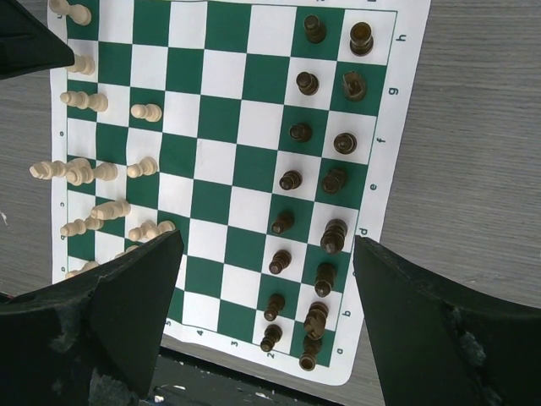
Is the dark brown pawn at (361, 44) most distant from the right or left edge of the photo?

Left

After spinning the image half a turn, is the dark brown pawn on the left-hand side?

Yes

